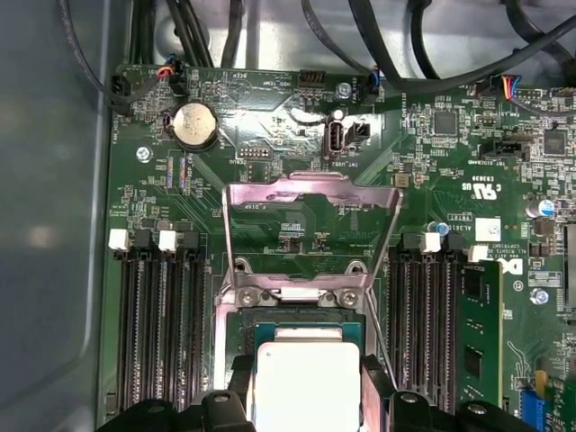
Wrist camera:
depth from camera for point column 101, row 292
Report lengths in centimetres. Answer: 16.3 centimetres
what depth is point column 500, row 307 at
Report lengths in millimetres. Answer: 141 millimetres
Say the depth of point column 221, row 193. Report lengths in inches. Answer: 6.7 inches
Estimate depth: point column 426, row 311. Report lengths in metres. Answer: 0.168 metres
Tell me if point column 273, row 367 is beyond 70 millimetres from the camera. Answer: Yes
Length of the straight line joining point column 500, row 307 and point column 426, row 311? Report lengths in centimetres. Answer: 3.5 centimetres
